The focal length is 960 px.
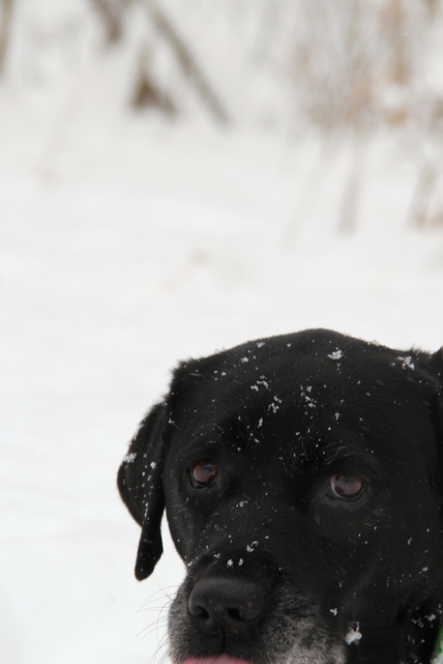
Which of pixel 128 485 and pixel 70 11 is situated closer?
pixel 128 485

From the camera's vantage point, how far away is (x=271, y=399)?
1907 millimetres

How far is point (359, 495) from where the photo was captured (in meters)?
1.81

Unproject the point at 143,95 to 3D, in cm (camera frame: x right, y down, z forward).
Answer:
(-84, -255, 1057)

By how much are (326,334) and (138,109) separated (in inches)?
350

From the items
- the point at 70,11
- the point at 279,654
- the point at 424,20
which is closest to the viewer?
the point at 279,654

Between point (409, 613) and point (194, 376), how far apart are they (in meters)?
0.71

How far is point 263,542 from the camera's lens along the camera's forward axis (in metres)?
1.73

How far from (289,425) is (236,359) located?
298 millimetres

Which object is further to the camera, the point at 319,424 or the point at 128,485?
the point at 128,485

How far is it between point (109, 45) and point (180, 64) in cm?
104

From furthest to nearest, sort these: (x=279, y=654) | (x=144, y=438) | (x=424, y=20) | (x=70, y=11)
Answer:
(x=70, y=11) → (x=424, y=20) → (x=144, y=438) → (x=279, y=654)

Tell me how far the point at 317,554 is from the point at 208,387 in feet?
1.60

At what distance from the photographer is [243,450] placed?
6.24 ft

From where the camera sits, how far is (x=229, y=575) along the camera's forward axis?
167cm

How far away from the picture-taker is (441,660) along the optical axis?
1.83m

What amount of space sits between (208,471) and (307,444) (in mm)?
239

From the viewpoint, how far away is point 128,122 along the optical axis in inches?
410

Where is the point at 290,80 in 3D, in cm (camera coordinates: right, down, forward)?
(74, -270, 1047)

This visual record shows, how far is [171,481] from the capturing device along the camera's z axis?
2075mm

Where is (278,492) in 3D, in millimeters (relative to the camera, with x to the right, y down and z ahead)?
(110, 308, 1826)

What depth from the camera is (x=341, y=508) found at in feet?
5.91

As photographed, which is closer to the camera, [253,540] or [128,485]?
[253,540]
